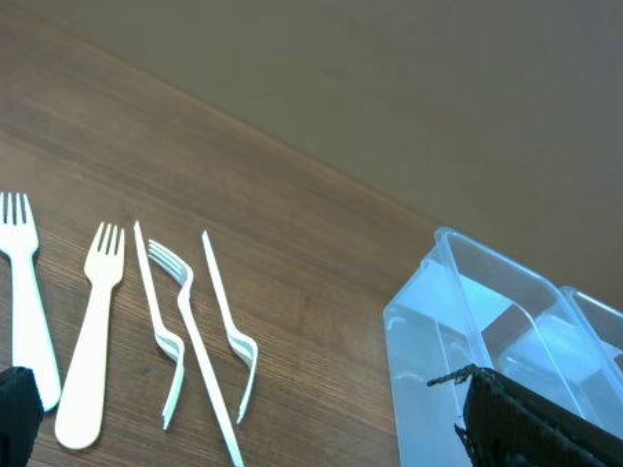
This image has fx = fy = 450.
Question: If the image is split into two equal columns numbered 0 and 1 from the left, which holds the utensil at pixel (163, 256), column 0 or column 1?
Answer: Column 0

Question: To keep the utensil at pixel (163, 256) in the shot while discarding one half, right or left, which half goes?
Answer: Right

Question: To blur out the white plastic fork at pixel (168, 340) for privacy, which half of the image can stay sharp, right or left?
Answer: Right

